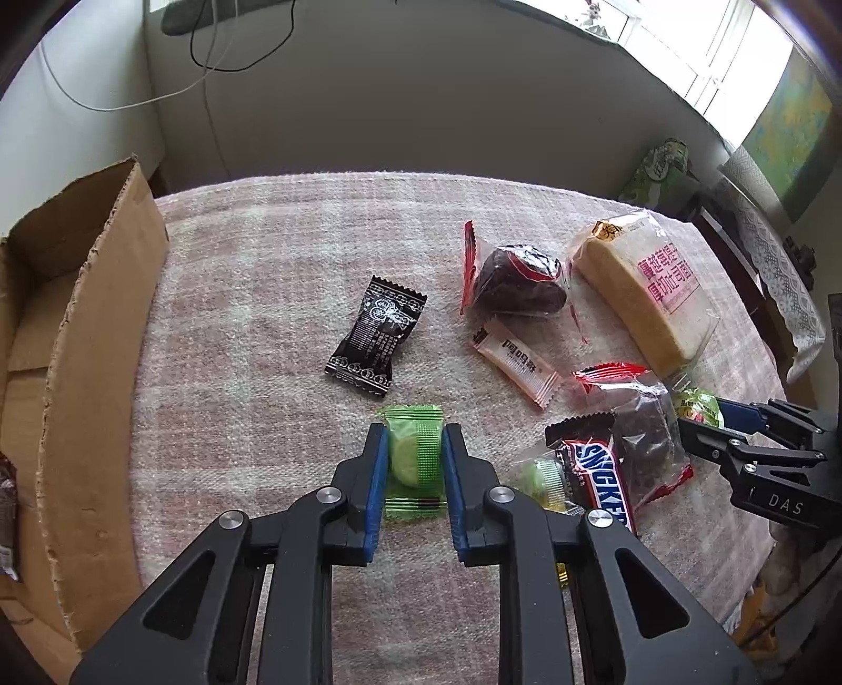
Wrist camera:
Which way would a fan aimed from the black candy wrapper at the small white sachet located at 514,361 push the air, left or right as seen by the camera?
Answer: right
To move the small white sachet located at 514,361 onto the spot of the black candy wrapper by the shortest path, which way does it go in the image, left or right?
Answer: left
If you read the image row by row starting at the bottom edge, which of the black candy wrapper or the green candy packet located at 414,457 comes up first?
Answer: the green candy packet
